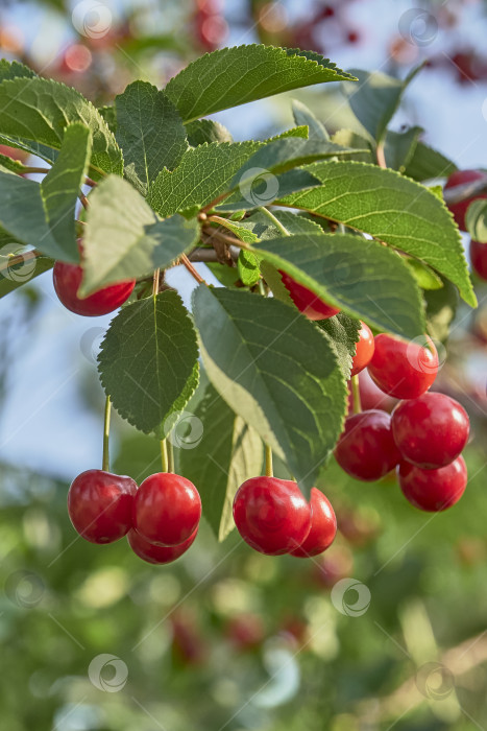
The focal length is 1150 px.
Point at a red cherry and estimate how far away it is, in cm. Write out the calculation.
Position in the image: (93, 301)
Edge pixels: (53, 280), (122, 303)
Span in pixels = sqrt((122 - 53)^2 + (303 - 280)^2) = 73 px
Physical span: about 1.8 cm
Depth = focal length * physical span / span in pixels = 1150 * 1.8 / 73 = 28.4 cm
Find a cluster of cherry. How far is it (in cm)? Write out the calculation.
Position in the image: (410, 422)
Edge pixels: (283, 272), (449, 505)
Span in pixels = sqrt((449 - 283)^2 + (505 - 272)^2) = 286 px
Physical span: about 8.5 cm
Depth = focal length * physical span / span in pixels = 1150 * 8.5 / 286 = 34.2 cm
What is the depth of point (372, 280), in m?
0.247
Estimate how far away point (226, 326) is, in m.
0.267
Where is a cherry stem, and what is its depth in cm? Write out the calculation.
Position in the image: (106, 437)
Edge pixels: (104, 471), (107, 396)
Span in pixels = sqrt((107 - 104)^2 + (471 - 396)^2) = 75 px
Physical span: about 2.2 cm
Depth = focal length * physical span / span in pixels = 1150 * 2.2 / 75 = 33.7 cm
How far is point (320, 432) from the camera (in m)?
0.259
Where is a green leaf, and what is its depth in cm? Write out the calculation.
Position in the image: (273, 375)
Edge pixels: (202, 285), (327, 454)
Span in pixels = sqrt((327 - 202)^2 + (454 - 285)^2) = 210 px
Physical span: about 4.8 cm
Depth = focal length * physical span / span in pixels = 1150 * 4.8 / 210 = 26.3 cm
